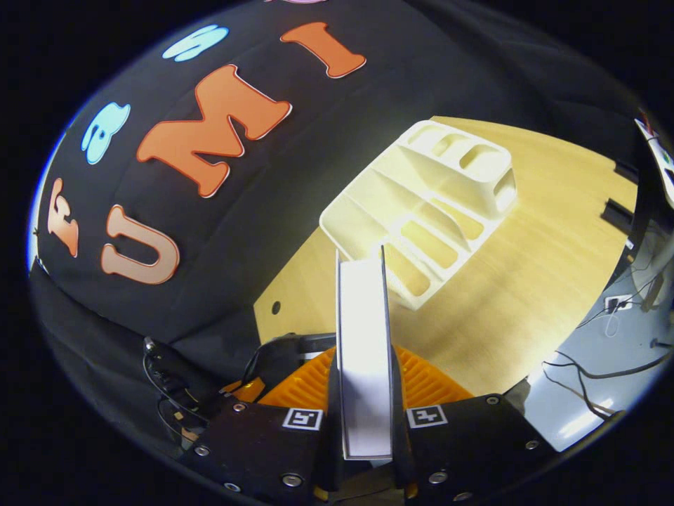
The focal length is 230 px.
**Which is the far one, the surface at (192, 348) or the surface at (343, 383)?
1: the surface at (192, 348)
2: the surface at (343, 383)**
1: the surface at (192, 348)

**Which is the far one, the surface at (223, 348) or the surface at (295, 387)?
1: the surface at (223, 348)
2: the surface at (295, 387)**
1: the surface at (223, 348)

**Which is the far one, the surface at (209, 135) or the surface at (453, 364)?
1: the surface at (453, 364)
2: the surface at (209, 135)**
2: the surface at (209, 135)

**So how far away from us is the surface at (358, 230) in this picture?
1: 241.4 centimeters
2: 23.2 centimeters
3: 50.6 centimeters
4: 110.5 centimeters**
3: 50.6 centimeters

